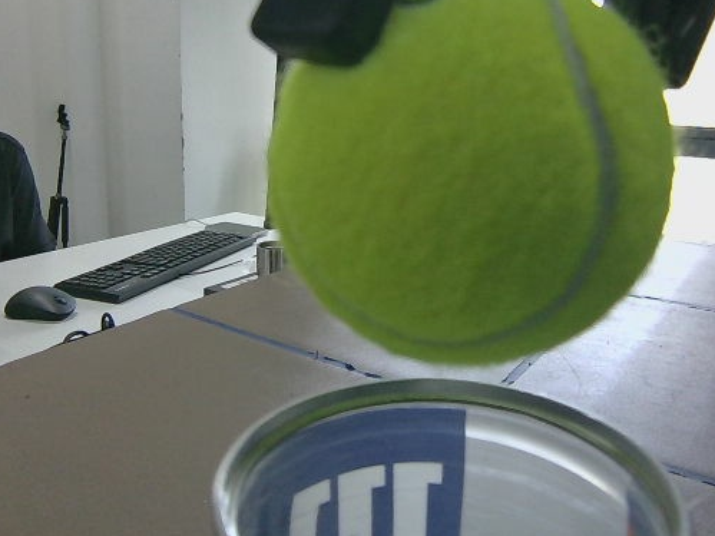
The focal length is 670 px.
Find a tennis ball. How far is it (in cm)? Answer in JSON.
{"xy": [472, 179], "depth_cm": 14.4}
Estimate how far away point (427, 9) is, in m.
0.149
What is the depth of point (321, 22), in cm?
14.7
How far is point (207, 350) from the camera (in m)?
0.676
